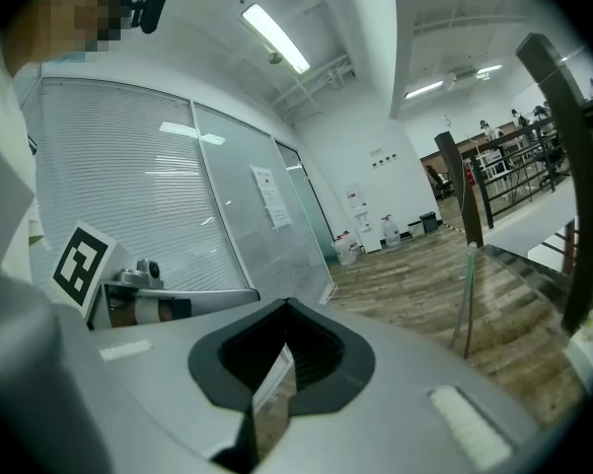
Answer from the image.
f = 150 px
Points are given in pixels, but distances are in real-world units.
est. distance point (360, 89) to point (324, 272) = 3.50 metres
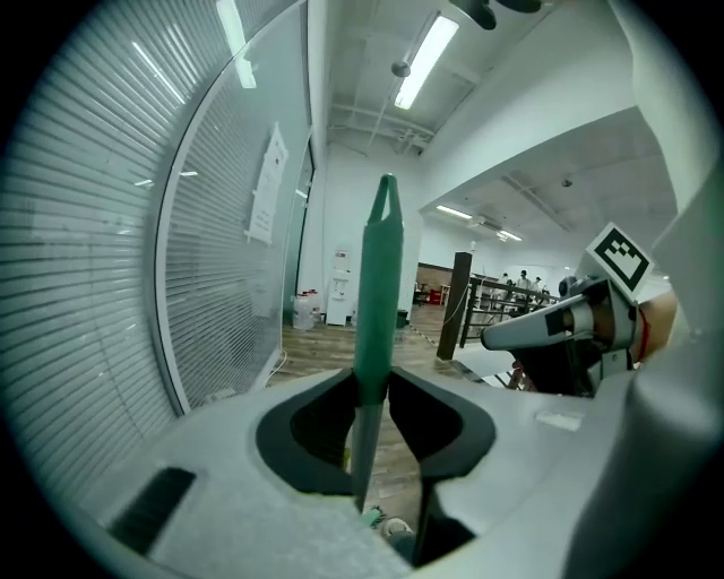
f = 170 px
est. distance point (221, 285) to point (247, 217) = 0.36 metres
